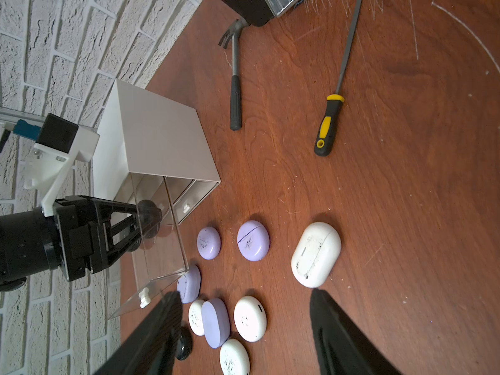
Q: What's the distance from my viewpoint to the white oval earphone case at (315, 254)?
(a) 21 centimetres (b) 34 centimetres
A: a
Q: Does the end effector need a leftward or rightward shift to align with the white oval earphone case at (315, 254)?
(a) right (b) left
A: a
Q: So is the round black earphone case at (150, 207) left of the fingers, or right of them?
(a) right (b) left
A: b
Q: How far away does the round black earphone case at (150, 207) sit from the point where this was shot?
(a) 16 centimetres (b) 27 centimetres (c) 9 centimetres (d) 5 centimetres
A: b
